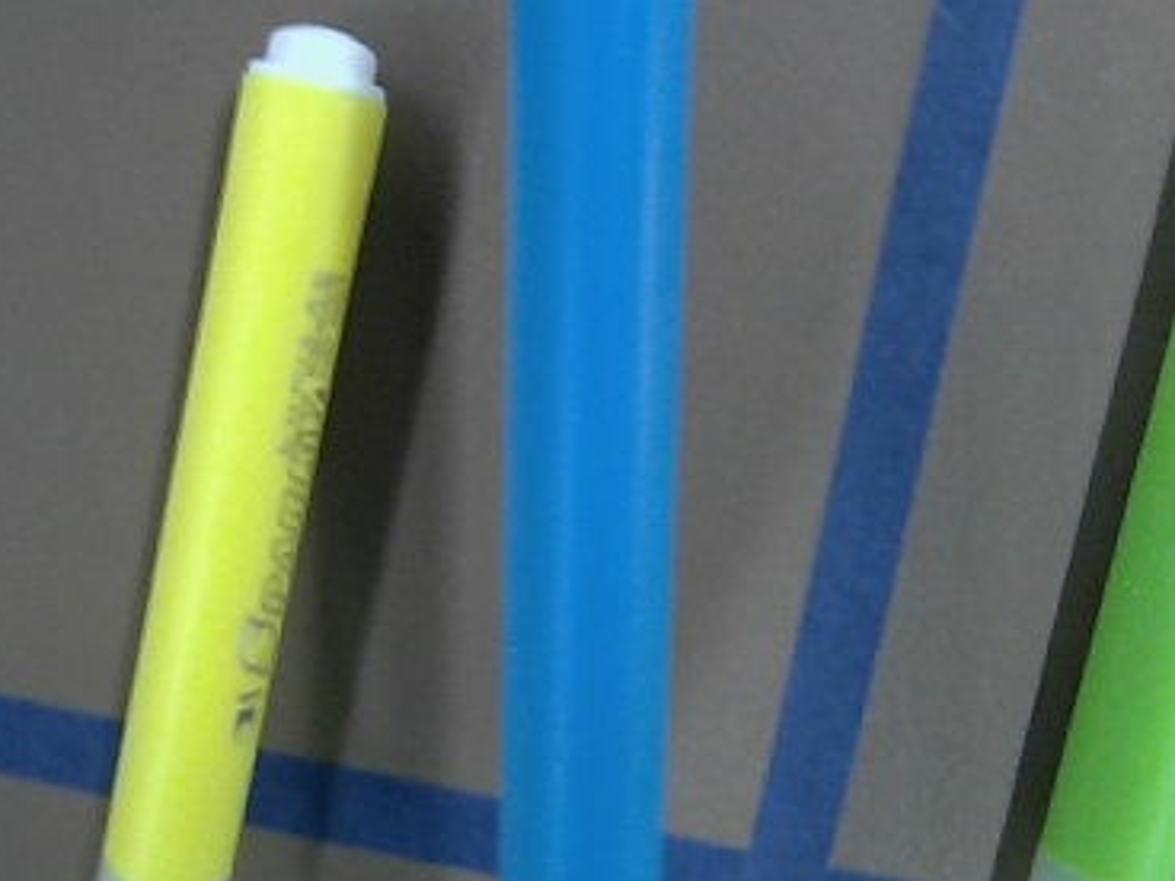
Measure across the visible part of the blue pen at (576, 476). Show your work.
Physical span ≈ 1.3 cm
Edges: (510, 476), (676, 478)
Span in the image = sqrt((676 - 510)^2 + (478 - 476)^2) = 166 px
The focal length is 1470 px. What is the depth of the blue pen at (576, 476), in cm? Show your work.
Depth = focal length * physical span / span in the image = 1470 * 1.3 / 166 = 11.5 cm
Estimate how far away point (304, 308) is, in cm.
16.0
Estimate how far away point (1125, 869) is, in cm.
16.6
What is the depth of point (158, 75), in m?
0.17
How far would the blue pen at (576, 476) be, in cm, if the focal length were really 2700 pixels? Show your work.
Depth = focal length * physical span / span in the image = 2700 * 1.3 / 166 = 21.1 cm
